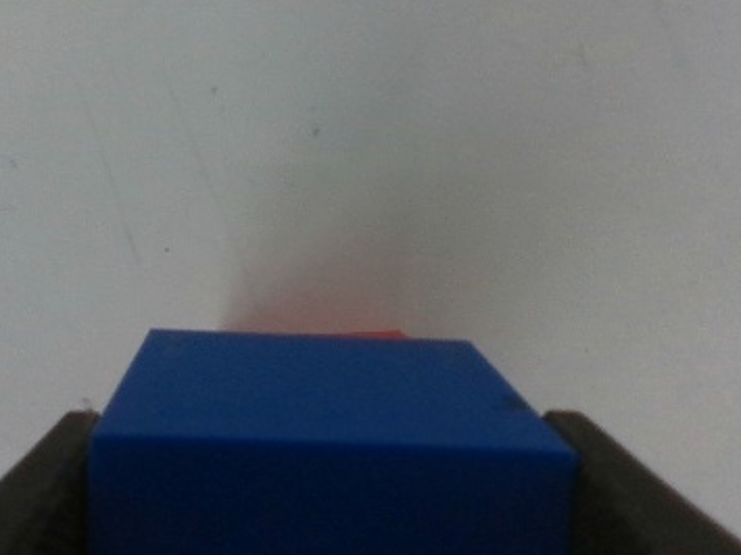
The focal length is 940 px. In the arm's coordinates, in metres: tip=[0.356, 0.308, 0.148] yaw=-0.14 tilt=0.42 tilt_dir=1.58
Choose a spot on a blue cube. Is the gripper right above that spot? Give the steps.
Blue cube: at (322, 474)
Going straight down, the gripper lands at: (314, 493)
Error right in the image ≈ 0.002 m
Error up in the image ≈ 0.003 m
Image right, in the arm's axes = (cos(yaw), sin(yaw)) = (cos(-0.14), sin(-0.14)) = (0.990, -0.140)
Image up, in the arm's axes = (-sin(yaw), cos(yaw)) = (0.140, 0.990)
Move = error right × image right + error up × image up = 0.002 × (0.990, -0.140) + 0.003 × (0.140, 0.990) = (0.002, 0.003) m
Target = tip + move = (0.356, 0.308) + (0.002, 0.003) = (0.358, 0.311) m
Distance to move = √(0.002² + 0.003²) = 0.004 m
Lined up (within 0.02 m)? 0.004 < 0.02, so yes
